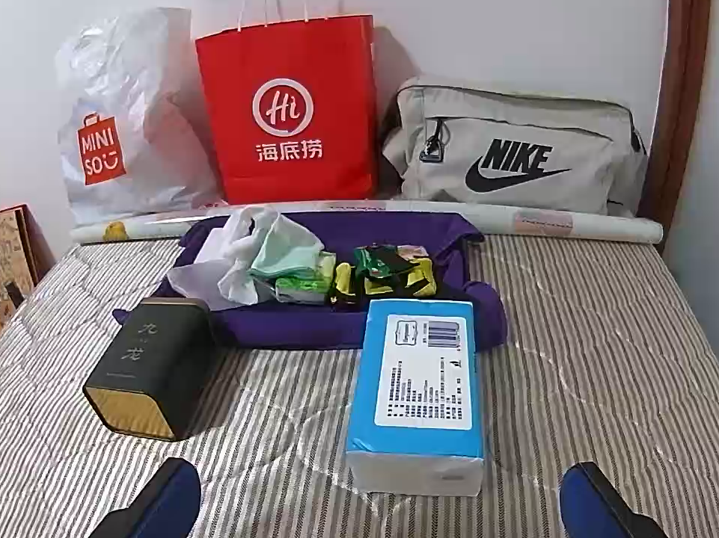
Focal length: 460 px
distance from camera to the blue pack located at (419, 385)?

Close to 322 millimeters.

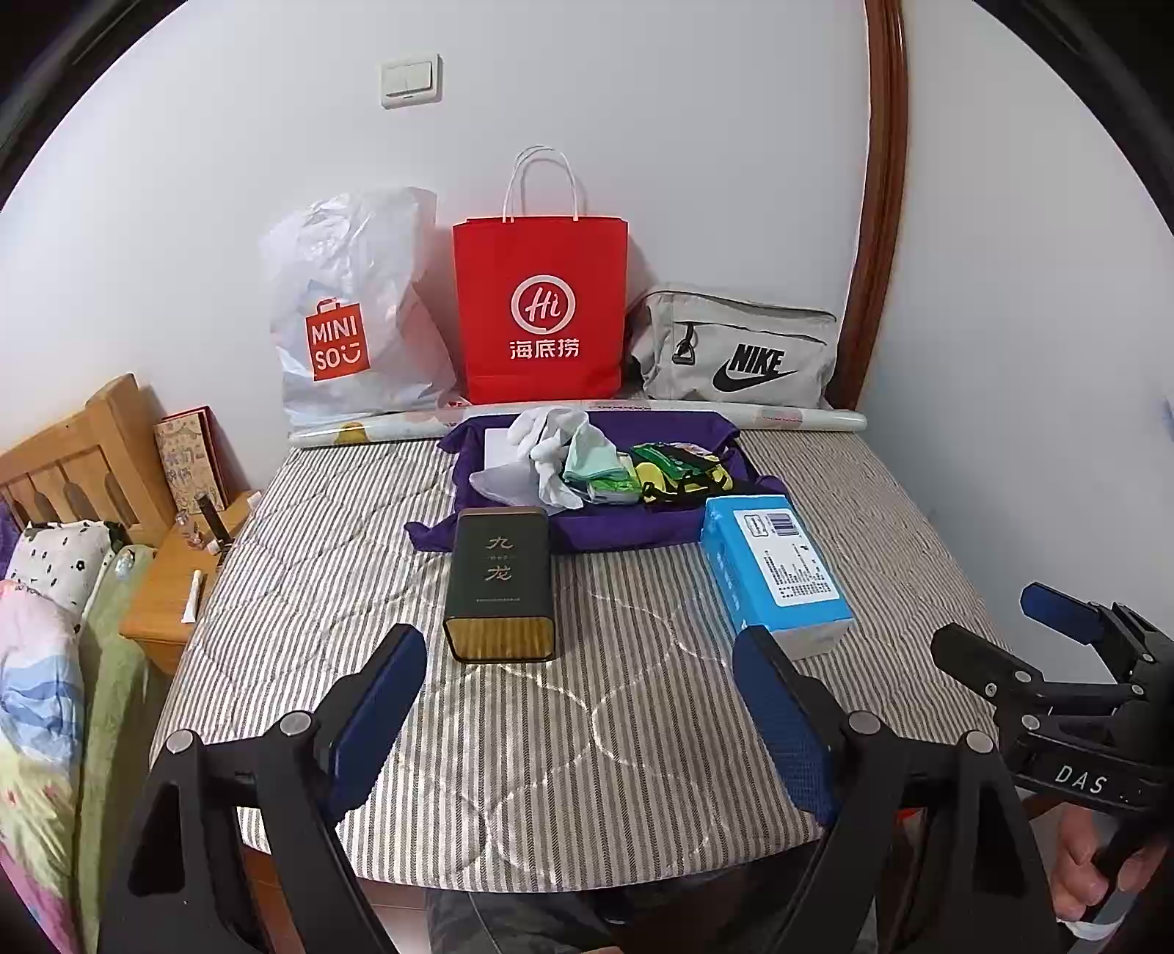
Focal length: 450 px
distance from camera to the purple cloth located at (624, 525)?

Close to 425 millimeters.

